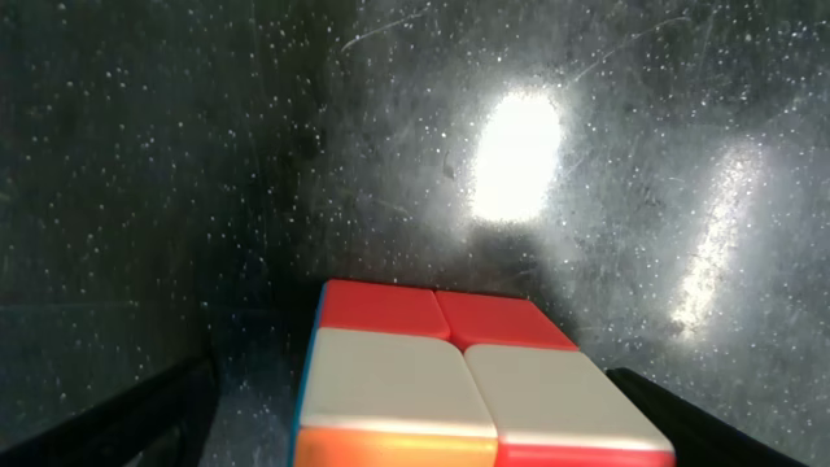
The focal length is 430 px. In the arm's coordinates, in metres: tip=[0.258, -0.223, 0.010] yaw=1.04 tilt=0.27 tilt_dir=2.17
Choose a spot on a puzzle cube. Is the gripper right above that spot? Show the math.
Puzzle cube: pixel (446, 370)
Going straight down, the gripper lands at: (410, 349)
Offset right in the picture ≈ 0.002 m
Offset up in the picture ≈ 0.017 m (as if seen from straight overhead; perspective puts the point's pixel below the landing spot)
Picture right, in the arm's axes = (cos(yaw), sin(yaw)) = (cos(1.04), sin(1.04)) = (0.506, 0.862)
Picture up, in the arm's axes = (-sin(yaw), cos(yaw)) = (-0.862, 0.506)
Move = offset right · picture right + offset up · picture up = 0.002 · (0.506, 0.862) + 0.017 · (-0.862, 0.506) = (-0.014, 0.010) m
Goal = tip + move = (0.258, -0.223) + (-0.014, 0.010) = (0.244, -0.213) m
Length of the move = √((-0.014)² + 0.010²) = 0.017 m
Lined up (within 0.02 m)? 0.017 < 0.02, so yes
